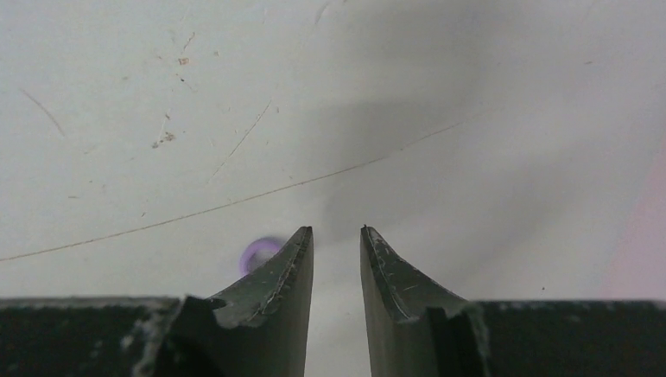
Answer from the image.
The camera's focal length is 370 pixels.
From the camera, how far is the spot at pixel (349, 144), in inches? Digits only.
6.5
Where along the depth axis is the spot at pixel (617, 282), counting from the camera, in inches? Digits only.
19.9
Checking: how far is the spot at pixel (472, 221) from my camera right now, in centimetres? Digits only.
25.1
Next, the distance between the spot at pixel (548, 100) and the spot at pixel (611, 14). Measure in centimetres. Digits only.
7.5
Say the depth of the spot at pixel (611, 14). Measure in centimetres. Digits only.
25.1
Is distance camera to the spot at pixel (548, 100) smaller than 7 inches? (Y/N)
N
